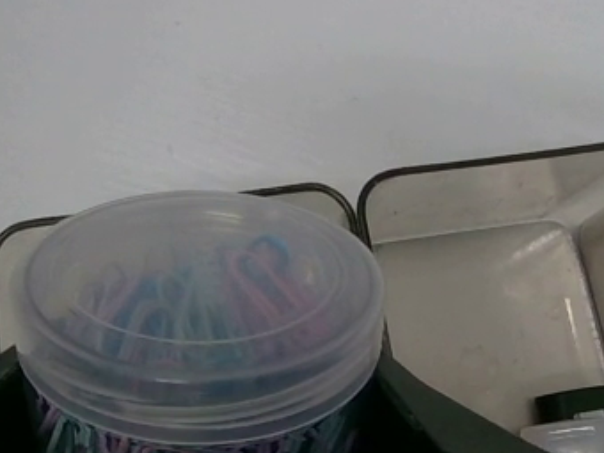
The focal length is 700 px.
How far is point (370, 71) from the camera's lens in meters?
0.225

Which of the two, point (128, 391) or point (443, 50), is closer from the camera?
point (128, 391)

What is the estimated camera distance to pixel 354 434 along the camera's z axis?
0.372ft

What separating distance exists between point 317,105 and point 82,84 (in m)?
0.074

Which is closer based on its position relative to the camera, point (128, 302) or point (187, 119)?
point (128, 302)

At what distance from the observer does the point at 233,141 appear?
214 mm

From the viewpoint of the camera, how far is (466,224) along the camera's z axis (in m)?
0.212

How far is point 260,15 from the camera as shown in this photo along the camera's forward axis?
227mm

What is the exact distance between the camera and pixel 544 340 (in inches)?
8.10

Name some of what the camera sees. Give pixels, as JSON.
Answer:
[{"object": "small round clear tub", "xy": [198, 295]}]

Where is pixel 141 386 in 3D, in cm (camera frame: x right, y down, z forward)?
(-2.2, 2.2, 9.4)

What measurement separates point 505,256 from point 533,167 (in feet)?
0.091

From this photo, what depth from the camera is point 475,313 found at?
20.6 cm

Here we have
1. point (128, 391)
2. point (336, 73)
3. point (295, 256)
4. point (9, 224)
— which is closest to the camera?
point (128, 391)

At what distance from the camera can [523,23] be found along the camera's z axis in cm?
23.5

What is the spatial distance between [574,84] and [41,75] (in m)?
0.168

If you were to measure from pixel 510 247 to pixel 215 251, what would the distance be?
116 mm

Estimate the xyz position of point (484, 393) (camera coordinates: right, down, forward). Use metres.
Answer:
(0.051, 0.047, 0.199)
